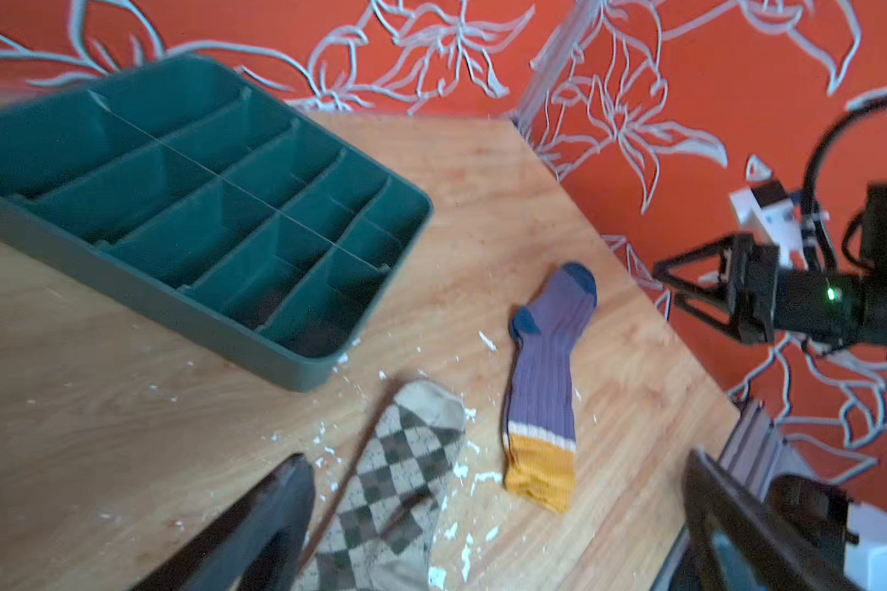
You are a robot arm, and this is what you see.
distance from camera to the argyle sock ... 32.5 cm.
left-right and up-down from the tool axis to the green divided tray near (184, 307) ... 22.2 cm to the left, 6.3 cm down.
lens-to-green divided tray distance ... 27.1 cm.
